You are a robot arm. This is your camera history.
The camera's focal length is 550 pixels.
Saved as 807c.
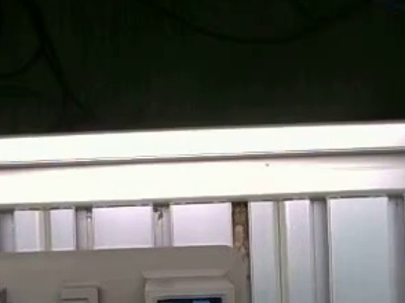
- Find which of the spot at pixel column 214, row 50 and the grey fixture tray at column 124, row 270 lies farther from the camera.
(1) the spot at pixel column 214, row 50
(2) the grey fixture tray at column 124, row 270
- (1) the spot at pixel column 214, row 50
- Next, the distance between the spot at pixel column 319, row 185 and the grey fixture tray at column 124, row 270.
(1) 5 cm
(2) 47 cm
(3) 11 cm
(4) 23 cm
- (3) 11 cm
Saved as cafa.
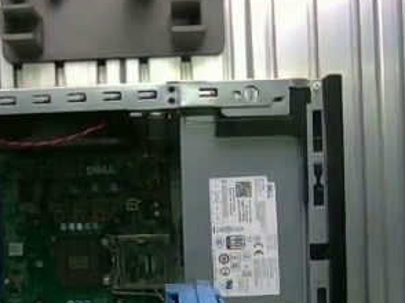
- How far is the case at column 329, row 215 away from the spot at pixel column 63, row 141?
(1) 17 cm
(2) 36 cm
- (1) 17 cm
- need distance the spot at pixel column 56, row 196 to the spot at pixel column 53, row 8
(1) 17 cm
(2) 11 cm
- (1) 17 cm
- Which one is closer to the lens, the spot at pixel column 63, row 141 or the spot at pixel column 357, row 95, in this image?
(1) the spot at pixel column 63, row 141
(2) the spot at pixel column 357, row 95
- (1) the spot at pixel column 63, row 141
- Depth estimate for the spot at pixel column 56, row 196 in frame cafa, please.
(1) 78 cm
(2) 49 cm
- (2) 49 cm
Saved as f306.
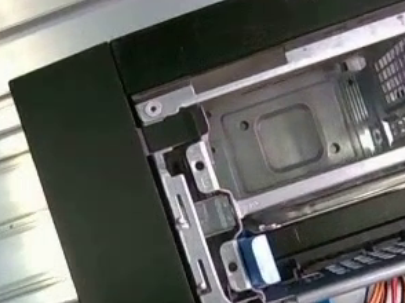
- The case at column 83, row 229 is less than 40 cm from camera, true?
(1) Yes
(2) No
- (1) Yes
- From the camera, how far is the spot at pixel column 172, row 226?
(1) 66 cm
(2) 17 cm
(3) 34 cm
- (2) 17 cm
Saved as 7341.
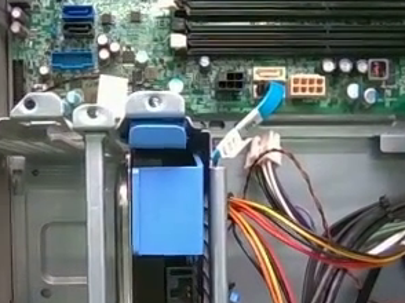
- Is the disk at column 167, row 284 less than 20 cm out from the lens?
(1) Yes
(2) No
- (1) Yes
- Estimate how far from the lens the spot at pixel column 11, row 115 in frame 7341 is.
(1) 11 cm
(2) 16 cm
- (2) 16 cm
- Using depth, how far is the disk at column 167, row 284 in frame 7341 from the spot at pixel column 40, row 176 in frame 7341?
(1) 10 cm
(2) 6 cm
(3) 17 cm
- (3) 17 cm
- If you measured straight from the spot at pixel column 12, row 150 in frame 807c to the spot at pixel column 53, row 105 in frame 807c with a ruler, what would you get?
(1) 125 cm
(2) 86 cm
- (2) 86 cm
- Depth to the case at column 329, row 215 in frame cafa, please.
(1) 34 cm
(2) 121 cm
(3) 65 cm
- (1) 34 cm
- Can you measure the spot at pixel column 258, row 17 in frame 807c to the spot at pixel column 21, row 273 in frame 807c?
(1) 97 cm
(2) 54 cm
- (1) 97 cm
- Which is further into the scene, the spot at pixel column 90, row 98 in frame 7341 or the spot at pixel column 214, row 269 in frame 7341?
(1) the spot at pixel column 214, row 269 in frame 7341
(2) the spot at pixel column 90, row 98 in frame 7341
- (2) the spot at pixel column 90, row 98 in frame 7341
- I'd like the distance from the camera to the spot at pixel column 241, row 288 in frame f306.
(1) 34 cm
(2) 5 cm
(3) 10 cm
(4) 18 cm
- (4) 18 cm
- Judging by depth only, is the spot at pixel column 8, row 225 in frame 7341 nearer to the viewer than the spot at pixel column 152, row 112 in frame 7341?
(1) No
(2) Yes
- (1) No
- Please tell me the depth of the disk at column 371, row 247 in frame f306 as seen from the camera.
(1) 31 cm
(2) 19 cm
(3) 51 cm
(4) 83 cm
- (2) 19 cm
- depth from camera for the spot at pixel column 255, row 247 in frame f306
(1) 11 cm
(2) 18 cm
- (2) 18 cm
